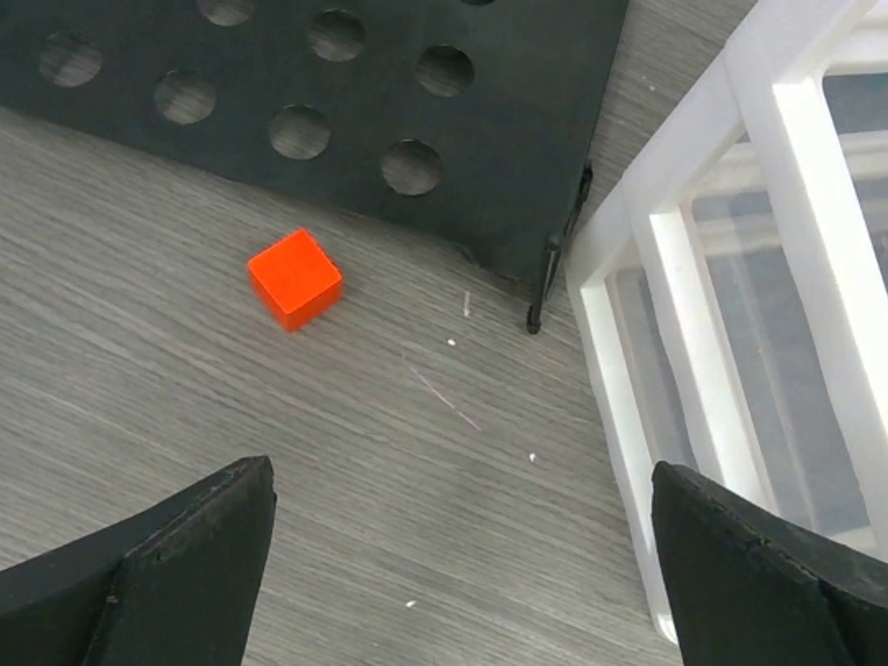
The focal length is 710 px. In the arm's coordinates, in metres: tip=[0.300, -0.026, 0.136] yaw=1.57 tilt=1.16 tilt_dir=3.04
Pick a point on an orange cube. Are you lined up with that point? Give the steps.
Orange cube: at (296, 278)
Spot straight below the gripper: (391, 534)
Error right in the image ≈ -0.040 m
Error up in the image ≈ 0.087 m
Image right, in the arm's axes = (cos(yaw), sin(yaw)) = (cos(1.57), sin(1.57)) = (0.001, 1.000)
Image up, in the arm's axes = (-sin(yaw), cos(yaw)) = (-1.000, 0.001)
Move = error right × image right + error up × image up = -0.040 × (0.001, 1.000) + 0.087 × (-1.000, 0.001) = (-0.087, -0.040) m
New position = tip + move = (0.300, -0.026) + (-0.087, -0.040) = (0.213, -0.066) m
Distance to move = √((-0.087)² + (-0.040)²) = 0.096 m
Lined up (within 0.02 m)? 0.096 ≥ 0.02, so no
